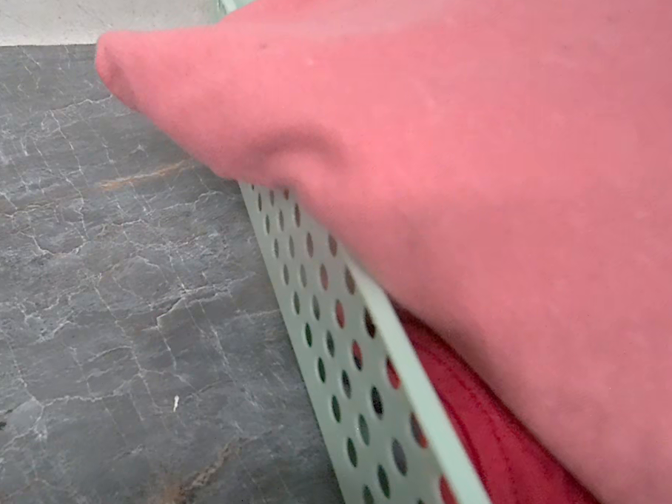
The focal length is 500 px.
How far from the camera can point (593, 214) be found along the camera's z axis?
127 millimetres

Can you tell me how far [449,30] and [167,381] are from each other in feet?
0.47

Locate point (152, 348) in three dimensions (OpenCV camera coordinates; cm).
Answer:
(-7.7, 3.8, 19.6)

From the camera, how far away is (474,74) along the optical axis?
13.9 centimetres

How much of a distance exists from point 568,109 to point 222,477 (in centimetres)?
14.2

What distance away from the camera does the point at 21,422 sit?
0.521 ft

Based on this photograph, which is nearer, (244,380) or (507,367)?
(507,367)

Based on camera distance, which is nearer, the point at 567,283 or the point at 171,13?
the point at 567,283

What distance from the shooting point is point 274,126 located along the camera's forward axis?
13.4 cm

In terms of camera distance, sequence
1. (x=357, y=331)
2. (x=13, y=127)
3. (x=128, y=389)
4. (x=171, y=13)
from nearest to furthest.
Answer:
(x=357, y=331)
(x=128, y=389)
(x=13, y=127)
(x=171, y=13)

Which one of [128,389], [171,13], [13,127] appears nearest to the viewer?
[128,389]

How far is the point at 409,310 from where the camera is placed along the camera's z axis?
128 mm

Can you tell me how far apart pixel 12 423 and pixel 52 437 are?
17 mm

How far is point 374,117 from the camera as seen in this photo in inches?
5.13

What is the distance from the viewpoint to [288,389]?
0.20 meters

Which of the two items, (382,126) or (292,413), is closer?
(382,126)

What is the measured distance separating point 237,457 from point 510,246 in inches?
4.46

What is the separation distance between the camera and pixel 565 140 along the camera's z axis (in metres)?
0.13

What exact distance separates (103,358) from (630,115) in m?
0.18

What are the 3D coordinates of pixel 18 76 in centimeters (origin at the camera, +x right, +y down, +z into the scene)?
(-21.8, -11.6, 30.8)

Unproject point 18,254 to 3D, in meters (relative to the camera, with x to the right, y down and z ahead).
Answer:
(-0.152, 0.000, 0.210)

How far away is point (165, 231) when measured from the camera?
0.24 meters

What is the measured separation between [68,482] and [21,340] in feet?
0.21
